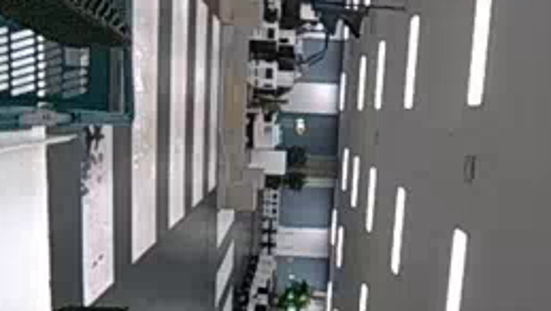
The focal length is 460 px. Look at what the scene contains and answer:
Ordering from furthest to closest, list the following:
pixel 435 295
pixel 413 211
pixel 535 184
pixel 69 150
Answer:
pixel 413 211 > pixel 435 295 > pixel 535 184 > pixel 69 150

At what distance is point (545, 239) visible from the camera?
2779 millimetres

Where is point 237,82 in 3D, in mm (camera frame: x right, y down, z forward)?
(-589, -1147, 7359)

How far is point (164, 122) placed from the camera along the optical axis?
12.727ft

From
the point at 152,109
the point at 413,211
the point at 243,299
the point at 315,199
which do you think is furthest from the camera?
the point at 315,199

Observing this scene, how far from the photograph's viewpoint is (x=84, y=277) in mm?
2479

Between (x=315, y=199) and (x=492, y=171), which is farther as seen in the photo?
(x=315, y=199)

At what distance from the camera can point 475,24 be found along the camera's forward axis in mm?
4165

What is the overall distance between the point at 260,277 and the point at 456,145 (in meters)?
7.15

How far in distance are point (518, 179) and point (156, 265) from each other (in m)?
2.88

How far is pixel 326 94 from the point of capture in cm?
1134.7

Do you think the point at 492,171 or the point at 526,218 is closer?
the point at 526,218

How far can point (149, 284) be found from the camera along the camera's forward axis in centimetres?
366.1

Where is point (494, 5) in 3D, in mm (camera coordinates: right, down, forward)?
(1835, -1256, 3808)

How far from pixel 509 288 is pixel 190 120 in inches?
129.92

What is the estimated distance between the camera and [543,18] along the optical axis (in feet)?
9.89

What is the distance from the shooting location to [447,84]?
4.85 metres

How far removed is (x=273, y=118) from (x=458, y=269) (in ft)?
19.82

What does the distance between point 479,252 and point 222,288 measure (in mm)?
4779

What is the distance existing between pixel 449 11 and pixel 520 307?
3240mm

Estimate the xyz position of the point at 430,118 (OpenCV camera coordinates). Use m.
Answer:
(1.839, -0.439, 5.388)

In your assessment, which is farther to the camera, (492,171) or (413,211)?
(413,211)

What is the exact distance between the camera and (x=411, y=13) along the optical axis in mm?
6492
